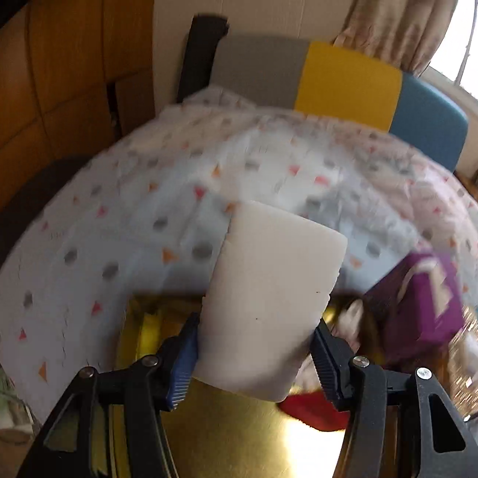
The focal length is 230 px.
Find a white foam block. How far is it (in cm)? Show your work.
Position in the image: (274, 294)
Edges: (209, 285), (319, 322)
Size in pixels = sqrt((319 - 209)**2 + (322 - 285)**2) = 116 px
Real size ~ 5.7 cm
Depth = focal length * real size / size in pixels = 230 * 5.7 / 116 = 11.3 cm
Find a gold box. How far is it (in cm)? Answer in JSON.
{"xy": [218, 433], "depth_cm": 18.9}
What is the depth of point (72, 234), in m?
0.329
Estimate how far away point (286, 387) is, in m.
0.104
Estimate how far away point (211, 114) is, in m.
0.649
